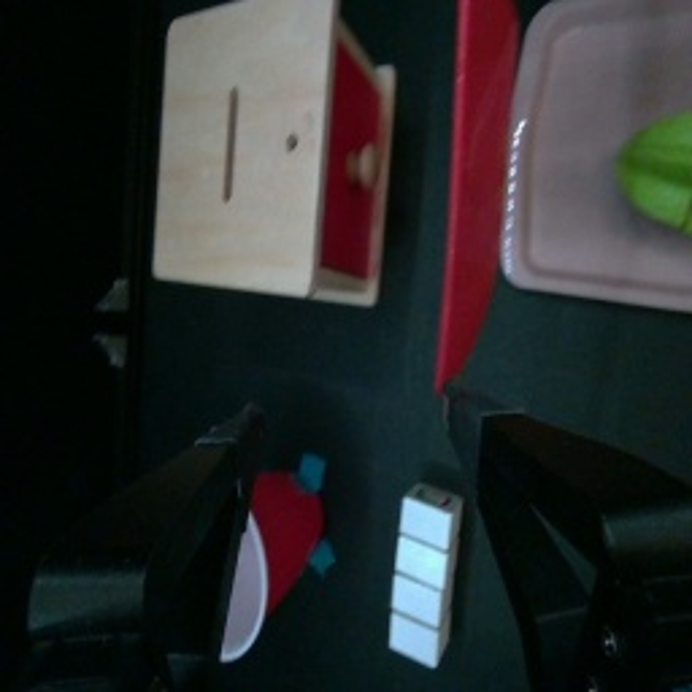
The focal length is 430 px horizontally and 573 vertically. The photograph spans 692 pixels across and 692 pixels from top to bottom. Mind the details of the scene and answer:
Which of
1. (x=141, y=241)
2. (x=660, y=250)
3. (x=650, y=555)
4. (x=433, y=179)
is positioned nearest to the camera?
(x=650, y=555)

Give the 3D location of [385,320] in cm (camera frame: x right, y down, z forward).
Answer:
(3.3, -1.9, 37.2)

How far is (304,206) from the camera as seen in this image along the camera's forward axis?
0.276 m

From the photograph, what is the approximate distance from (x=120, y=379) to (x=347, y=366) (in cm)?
29.6

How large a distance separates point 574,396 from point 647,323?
0.058 meters

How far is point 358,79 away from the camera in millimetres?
299

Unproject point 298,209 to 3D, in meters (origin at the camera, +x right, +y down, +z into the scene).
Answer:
(-0.032, -0.069, 0.279)

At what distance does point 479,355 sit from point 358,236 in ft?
0.388

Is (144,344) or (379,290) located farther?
(144,344)

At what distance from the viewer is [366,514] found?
38.0cm

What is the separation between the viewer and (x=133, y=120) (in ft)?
1.578

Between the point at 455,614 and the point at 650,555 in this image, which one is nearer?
the point at 650,555

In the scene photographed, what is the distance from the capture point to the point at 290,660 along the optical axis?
16.65 inches

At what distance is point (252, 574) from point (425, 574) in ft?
0.462

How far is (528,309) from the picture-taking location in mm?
317

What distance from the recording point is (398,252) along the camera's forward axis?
0.365 meters

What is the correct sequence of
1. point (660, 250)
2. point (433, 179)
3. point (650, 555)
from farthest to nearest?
point (433, 179) > point (660, 250) > point (650, 555)

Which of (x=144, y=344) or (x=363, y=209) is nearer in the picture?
(x=363, y=209)

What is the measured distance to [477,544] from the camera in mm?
334

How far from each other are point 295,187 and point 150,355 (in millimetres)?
333

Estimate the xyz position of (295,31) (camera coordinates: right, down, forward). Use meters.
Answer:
(-0.034, -0.158, 0.279)

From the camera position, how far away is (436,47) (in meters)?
0.348

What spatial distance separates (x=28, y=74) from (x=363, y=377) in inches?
14.85
